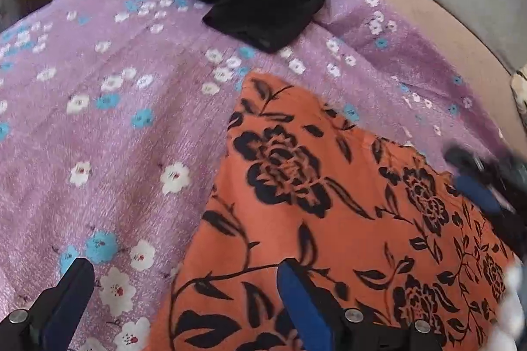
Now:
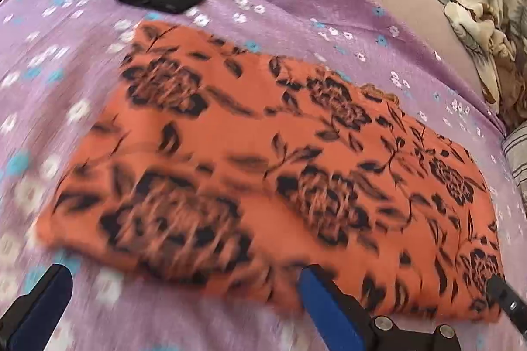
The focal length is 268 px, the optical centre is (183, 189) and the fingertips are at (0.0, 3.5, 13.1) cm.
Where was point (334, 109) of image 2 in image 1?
[423, 207]
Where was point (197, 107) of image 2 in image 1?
[322, 204]
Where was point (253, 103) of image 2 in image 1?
[364, 199]
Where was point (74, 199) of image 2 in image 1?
[204, 325]
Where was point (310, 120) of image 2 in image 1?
[407, 222]
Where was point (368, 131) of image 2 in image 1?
[446, 232]
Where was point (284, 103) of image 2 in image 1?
[387, 200]
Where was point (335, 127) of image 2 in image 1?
[424, 230]
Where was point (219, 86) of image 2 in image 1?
[336, 176]
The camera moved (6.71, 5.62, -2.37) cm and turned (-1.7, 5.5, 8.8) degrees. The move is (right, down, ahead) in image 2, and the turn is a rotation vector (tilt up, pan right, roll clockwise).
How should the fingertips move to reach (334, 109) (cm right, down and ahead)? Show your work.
Same point in image 1: (423, 207)
Lens distortion: too large to triangulate
Depth ≈ 22.4 cm
Right of the camera ≈ 14.8 cm
Down from the camera ≈ -7.8 cm
From the fingertips = (right, down, depth) − fingertips = (14.8, -7.8, 22.4) − (0.0, 3.5, 13.1) = (14.8, -11.3, 9.3) cm
If I closed now, would that point be between the fingertips? no
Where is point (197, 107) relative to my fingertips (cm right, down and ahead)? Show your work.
Same point in image 1: (322, 204)
Lens distortion: too large to triangulate
Depth ≈ 19.5 cm
Right of the camera ≈ 1.1 cm
Down from the camera ≈ -6.2 cm
From the fingertips = (right, down, depth) − fingertips = (1.1, -6.2, 19.5) − (0.0, 3.5, 13.1) = (1.1, -9.7, 6.4) cm
If I closed now, would that point be between the fingertips? no
